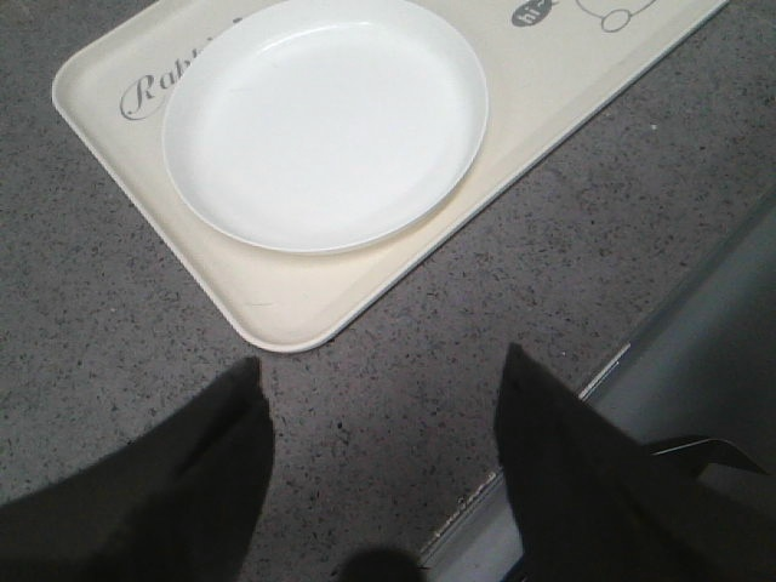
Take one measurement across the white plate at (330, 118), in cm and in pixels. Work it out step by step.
Real span ≈ 18.1 cm
Edges: (164, 126), (484, 126)
Apparent span = 484 − 164 = 320 px
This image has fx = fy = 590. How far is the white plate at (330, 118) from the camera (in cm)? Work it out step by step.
Depth = focal length × real span ÷ apparent span = 590 × 18.1 ÷ 320 = 33.4 cm
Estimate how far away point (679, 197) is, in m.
0.31
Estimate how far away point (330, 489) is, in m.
0.26
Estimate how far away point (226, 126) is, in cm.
35.9
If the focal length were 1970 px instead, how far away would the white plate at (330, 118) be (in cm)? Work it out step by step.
Depth = focal length × real span ÷ apparent span = 1970 × 18.1 ÷ 320 = 111.4 cm
